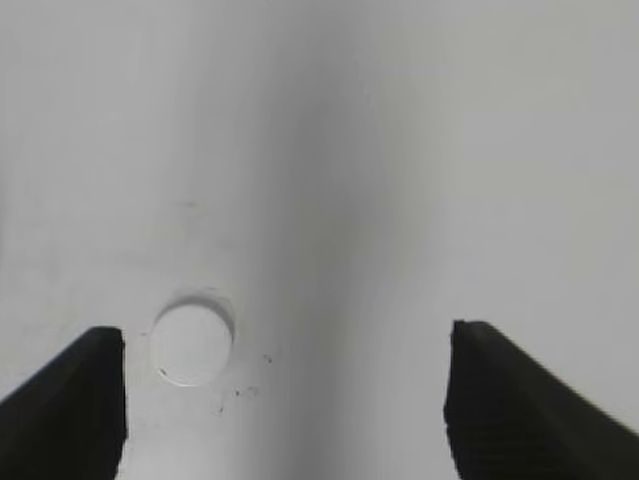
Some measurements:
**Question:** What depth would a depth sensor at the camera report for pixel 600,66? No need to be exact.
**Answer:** 0.34 m

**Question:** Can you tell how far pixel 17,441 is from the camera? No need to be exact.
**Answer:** 0.08 m

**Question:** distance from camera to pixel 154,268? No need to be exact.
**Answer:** 0.30 m

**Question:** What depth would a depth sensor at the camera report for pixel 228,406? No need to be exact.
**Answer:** 0.31 m

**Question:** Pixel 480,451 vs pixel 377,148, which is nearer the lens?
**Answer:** pixel 480,451

